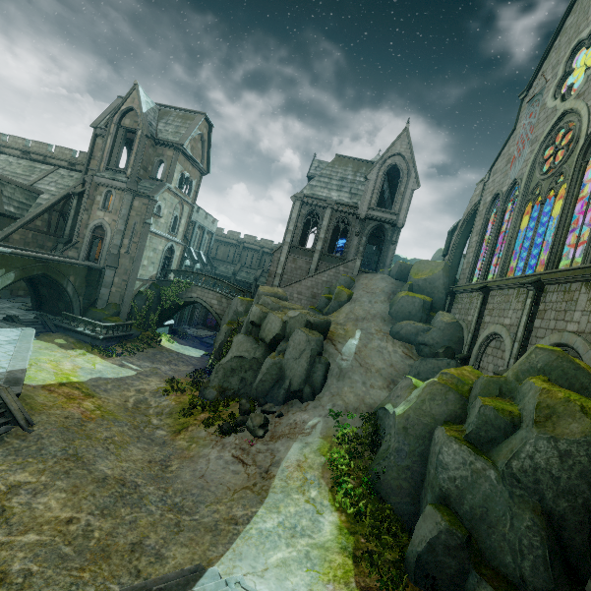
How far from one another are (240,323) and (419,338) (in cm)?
1376

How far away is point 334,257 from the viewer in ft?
109

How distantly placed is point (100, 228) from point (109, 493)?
25.6 meters

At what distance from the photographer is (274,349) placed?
65.0 feet

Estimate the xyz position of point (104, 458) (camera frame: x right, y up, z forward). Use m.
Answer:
(-7.31, -6.25, 11.84)

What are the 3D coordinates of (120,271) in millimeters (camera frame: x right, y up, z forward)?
(-16279, 2182, 28897)

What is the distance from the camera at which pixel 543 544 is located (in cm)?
774

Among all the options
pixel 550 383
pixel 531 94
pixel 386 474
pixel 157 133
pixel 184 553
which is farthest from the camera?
pixel 157 133

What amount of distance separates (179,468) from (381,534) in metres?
8.10

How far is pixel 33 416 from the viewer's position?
12.5 m

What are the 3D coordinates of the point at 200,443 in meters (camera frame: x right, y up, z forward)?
(-4.53, -6.99, 14.75)

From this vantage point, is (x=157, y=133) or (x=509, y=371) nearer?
(x=509, y=371)

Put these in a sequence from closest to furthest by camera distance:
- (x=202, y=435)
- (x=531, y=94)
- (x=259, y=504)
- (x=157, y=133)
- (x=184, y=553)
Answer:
1. (x=184, y=553)
2. (x=259, y=504)
3. (x=202, y=435)
4. (x=531, y=94)
5. (x=157, y=133)

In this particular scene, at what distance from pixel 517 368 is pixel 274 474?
32.8 feet

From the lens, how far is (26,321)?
22493 mm

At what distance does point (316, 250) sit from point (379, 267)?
6.75 metres

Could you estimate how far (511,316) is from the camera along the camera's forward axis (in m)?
16.3

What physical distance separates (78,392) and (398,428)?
1588 cm

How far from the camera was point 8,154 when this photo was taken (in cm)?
3446

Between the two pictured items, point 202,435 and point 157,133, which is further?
point 157,133

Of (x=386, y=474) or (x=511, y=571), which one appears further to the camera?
(x=386, y=474)

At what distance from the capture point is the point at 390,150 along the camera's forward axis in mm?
31624

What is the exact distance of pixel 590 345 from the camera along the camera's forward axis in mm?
11033
